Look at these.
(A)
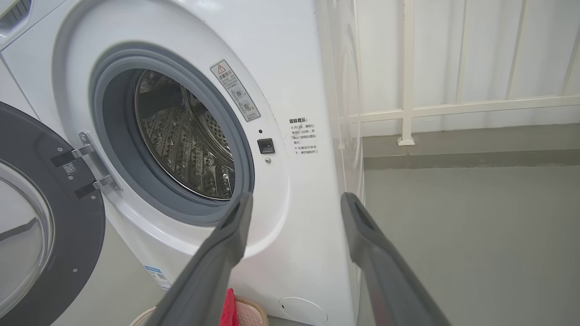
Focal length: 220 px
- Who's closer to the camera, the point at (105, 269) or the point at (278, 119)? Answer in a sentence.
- In this photo, of the point at (105, 269) and the point at (278, 119), the one closer to the camera is the point at (278, 119).
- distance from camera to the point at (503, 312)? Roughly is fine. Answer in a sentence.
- The camera is separated from the point at (503, 312) by 17 in.
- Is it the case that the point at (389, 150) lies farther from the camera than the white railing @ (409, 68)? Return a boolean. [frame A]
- True
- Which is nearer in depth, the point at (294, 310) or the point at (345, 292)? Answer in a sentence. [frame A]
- Out of the point at (294, 310) and the point at (345, 292), closest to the camera is the point at (345, 292).
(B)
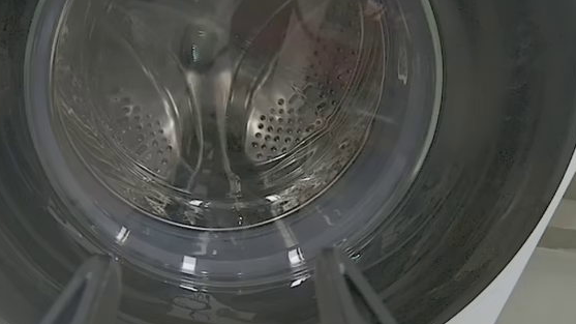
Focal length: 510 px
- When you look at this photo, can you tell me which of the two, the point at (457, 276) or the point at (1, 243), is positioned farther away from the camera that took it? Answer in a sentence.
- Given the point at (457, 276) and the point at (1, 243), the farther one from the lens is the point at (457, 276).
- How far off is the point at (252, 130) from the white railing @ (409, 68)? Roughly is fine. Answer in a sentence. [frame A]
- distance from the white railing @ (409, 68) to the point at (252, 130) is roughly 30 in
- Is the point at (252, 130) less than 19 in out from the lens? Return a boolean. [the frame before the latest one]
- True
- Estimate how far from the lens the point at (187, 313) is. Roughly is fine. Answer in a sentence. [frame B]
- The z-distance from the camera to the point at (187, 313) is 15 in.
